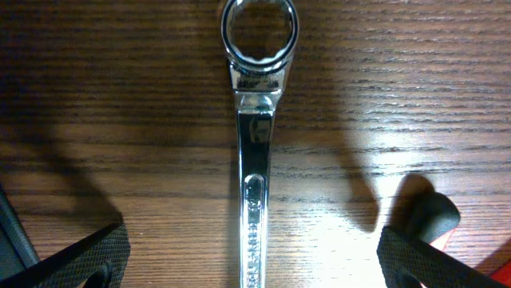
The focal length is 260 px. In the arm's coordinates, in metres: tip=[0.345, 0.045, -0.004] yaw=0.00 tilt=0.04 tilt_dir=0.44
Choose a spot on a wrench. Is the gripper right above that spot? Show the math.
Wrench: pixel (255, 160)
Where the gripper would land: (252, 235)
Offset right in the image ≈ 0.001 m
Offset up in the image ≈ 0.032 m
Image right, in the arm's axes = (cos(yaw), sin(yaw)) = (cos(0.00), sin(0.00)) = (1.000, 0.000)
Image up, in the arm's axes = (-sin(yaw), cos(yaw)) = (0.000, 1.000)
Move = offset right × image right + offset up × image up = 0.001 × (1.000, 0.000) + 0.032 × (0.000, 1.000) = (0.001, 0.032) m
Target = tip + move = (0.345, 0.045) + (0.001, 0.032) = (0.346, 0.077) m
Distance to move = √(0.001² + 0.032²) = 0.032 m
Lined up (within 0.02 m)? 0.032 ≥ 0.02, so no
